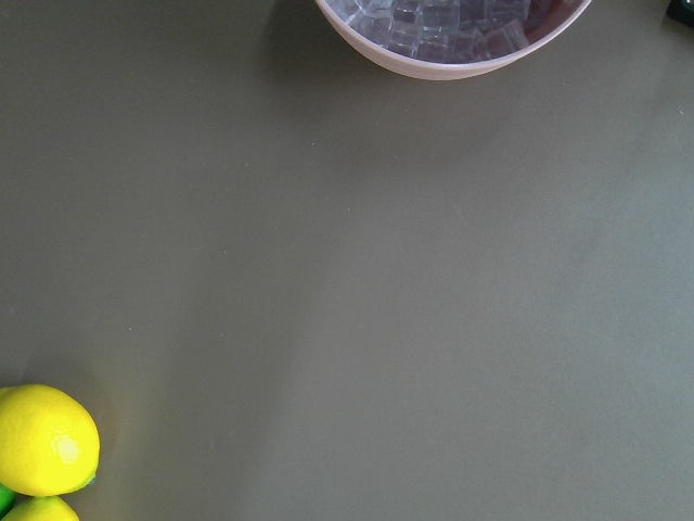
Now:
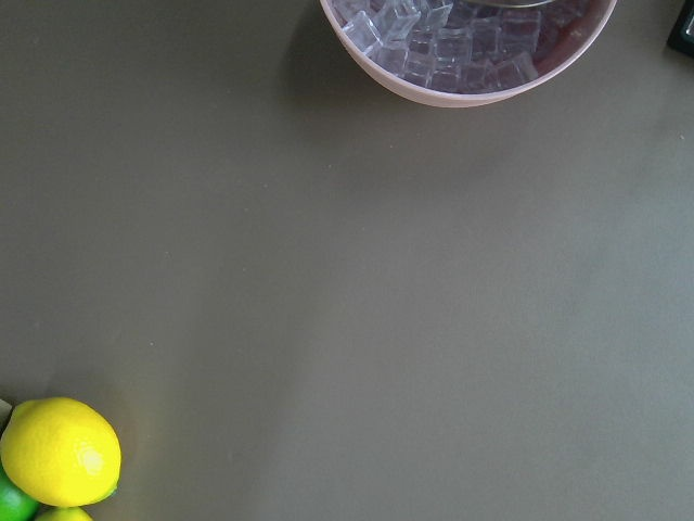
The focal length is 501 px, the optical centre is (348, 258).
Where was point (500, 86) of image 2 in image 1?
[489, 56]
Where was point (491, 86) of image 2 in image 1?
[480, 56]
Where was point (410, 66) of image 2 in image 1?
[395, 36]
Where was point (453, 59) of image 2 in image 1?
[440, 28]
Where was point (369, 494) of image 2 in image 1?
[355, 481]
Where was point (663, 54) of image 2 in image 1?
[662, 25]
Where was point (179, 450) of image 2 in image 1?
[160, 438]
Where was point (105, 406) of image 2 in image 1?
[83, 393]
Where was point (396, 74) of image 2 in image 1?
[380, 44]
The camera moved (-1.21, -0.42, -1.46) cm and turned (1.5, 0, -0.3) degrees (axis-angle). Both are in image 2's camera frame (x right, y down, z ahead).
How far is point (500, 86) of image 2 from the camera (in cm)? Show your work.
Same point in image 1: (489, 56)
Lens distortion: small
Without the rotation = (489, 56) rotated by (-1.5, 0, 0.3) degrees = (489, 72)
Parallax in y = 72 - 86 = -14 px
Pixels from centre = 72 - 258 = -186 px
Depth = (focal length · move down - pixels from centre · move ahead) / parallax = (501 · (-0.42) - (-186) · (-1.46)) / (-14) = (-210.42 - 271.56) / (-14) = -481.98 / (-14) = 34.4 cm
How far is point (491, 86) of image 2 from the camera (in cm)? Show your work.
Same point in image 1: (480, 56)
Lens distortion: small
Without the rotation = (480, 56) rotated by (-1.5, 0, 0.3) degrees = (480, 72)
Parallax in y = 72 - 86 = -14 px
Pixels from centre = 72 - 258 = -186 px
Depth = (focal length · move down - pixels from centre · move ahead) / parallax = (501 · (-0.42) - (-186) · (-1.46)) / (-14) = (-210.42 - 271.56) / (-14) = -481.98 / (-14) = 34.4 cm
